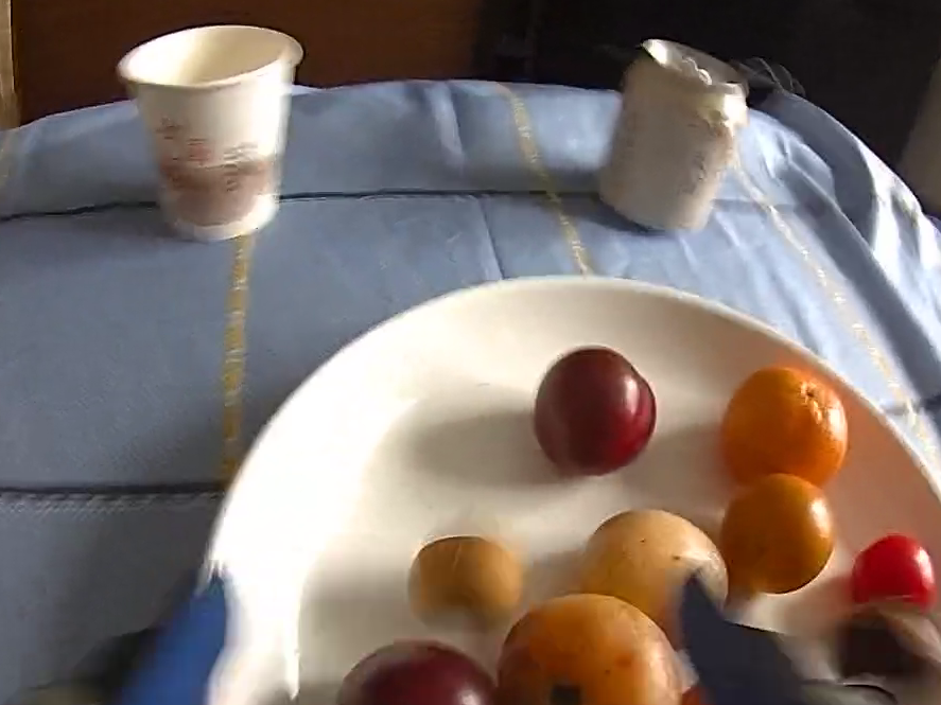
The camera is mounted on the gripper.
Would sliding the small brown fruit @ (468, 579) leftward in the image start closing the horizontal gap to the paper cup?
Answer: Yes.
Would shifting the small brown fruit @ (468, 579) to the right, in the camera's view, reduce its clearance from the paper cup?
Answer: No.
